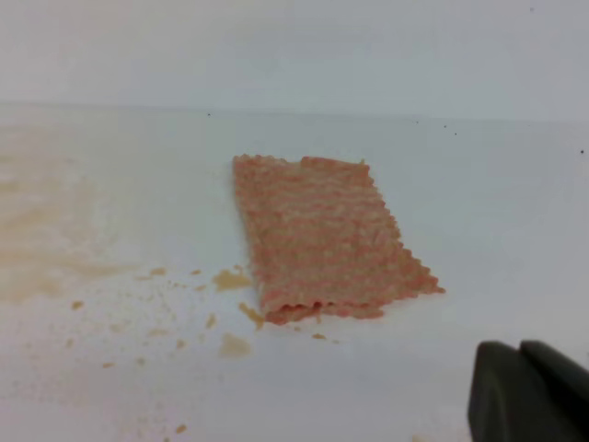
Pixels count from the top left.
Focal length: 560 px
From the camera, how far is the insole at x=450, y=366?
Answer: Not in frame
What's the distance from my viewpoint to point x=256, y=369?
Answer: 0.316 m
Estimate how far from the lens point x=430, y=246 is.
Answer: 0.411 m
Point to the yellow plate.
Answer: Not visible
